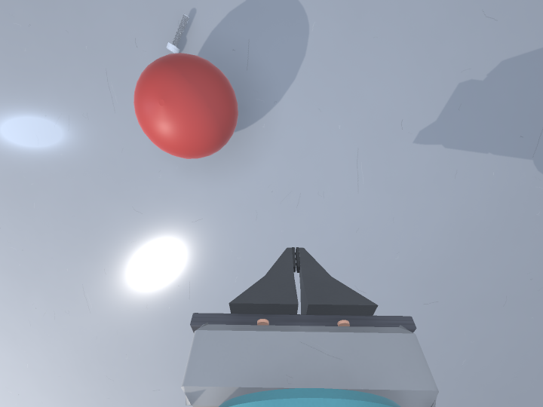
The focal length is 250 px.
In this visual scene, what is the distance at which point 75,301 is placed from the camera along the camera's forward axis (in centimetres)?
29.7

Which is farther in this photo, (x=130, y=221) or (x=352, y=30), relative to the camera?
(x=130, y=221)

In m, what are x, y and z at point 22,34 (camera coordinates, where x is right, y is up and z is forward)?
(-0.225, 0.153, 0.230)

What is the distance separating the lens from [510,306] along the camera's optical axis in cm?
22.3

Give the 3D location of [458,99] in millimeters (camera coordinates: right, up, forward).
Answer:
(141, 79, 192)

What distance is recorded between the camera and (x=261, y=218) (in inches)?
9.37

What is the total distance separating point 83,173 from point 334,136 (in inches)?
9.67

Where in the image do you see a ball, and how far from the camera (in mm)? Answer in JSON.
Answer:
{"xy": [185, 105], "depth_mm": 154}

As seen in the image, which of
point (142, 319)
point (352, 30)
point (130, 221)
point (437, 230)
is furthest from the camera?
point (142, 319)

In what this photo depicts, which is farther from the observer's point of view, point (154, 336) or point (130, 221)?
point (154, 336)

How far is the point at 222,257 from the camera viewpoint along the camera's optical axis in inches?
10.00

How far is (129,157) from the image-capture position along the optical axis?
0.243 m

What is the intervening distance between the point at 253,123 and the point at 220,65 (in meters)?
0.053

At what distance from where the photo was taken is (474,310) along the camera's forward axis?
229mm

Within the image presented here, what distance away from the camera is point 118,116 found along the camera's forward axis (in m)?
0.235

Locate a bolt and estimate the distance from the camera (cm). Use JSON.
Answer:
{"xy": [178, 35], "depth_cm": 20.4}

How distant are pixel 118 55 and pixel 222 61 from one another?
9.3 centimetres

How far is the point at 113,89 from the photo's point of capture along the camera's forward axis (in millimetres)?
230

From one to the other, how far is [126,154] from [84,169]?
0.166ft
